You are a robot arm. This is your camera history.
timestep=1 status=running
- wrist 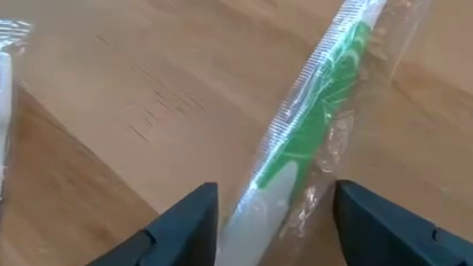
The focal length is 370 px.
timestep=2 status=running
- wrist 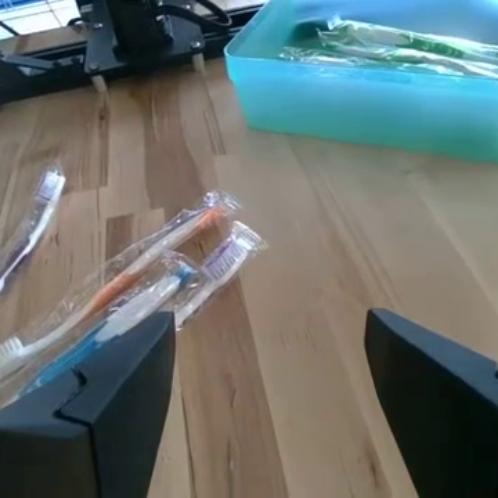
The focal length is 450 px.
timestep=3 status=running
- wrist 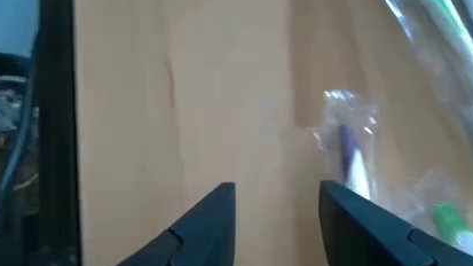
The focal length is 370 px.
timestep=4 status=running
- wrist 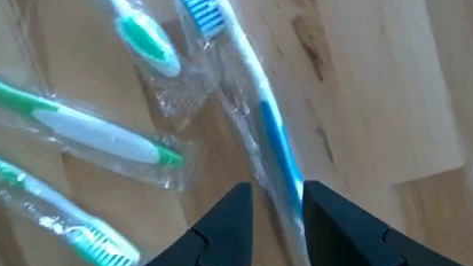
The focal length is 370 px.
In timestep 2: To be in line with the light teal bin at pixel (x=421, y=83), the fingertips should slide 0.112 m to the right.
